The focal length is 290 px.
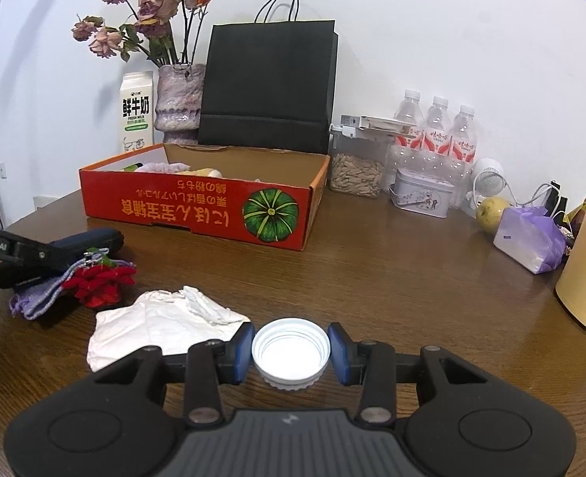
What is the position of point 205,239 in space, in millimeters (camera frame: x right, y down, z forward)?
(-98, 0, 320)

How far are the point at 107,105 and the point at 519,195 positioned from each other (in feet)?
3.751

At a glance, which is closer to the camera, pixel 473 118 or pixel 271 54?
pixel 271 54

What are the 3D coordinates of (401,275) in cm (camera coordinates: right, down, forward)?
(11.5, 3.7, 29.2)

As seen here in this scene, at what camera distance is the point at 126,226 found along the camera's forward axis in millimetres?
334

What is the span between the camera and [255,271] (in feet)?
0.889

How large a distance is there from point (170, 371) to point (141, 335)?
10.0 centimetres

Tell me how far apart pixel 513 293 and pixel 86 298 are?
0.438 m

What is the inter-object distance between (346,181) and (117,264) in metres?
0.430

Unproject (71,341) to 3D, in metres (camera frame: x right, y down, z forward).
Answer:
(-0.162, 0.072, 0.158)

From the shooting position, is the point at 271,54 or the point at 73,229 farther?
the point at 271,54

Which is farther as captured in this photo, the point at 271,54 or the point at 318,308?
the point at 271,54

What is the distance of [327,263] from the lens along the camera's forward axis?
0.299 m

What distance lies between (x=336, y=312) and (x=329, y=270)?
2.50 inches

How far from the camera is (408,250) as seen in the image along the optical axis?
34.8 centimetres

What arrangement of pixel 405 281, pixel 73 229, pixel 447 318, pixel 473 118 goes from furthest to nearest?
pixel 473 118 > pixel 73 229 > pixel 405 281 > pixel 447 318

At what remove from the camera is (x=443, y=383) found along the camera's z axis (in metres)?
0.063

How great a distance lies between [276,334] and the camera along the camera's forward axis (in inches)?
4.99

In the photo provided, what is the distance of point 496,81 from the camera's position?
0.458 m

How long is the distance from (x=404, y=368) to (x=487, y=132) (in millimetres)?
646

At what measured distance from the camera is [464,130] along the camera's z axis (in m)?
0.504

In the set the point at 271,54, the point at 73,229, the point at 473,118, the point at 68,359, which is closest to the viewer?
the point at 68,359

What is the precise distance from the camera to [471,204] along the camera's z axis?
21.17 inches
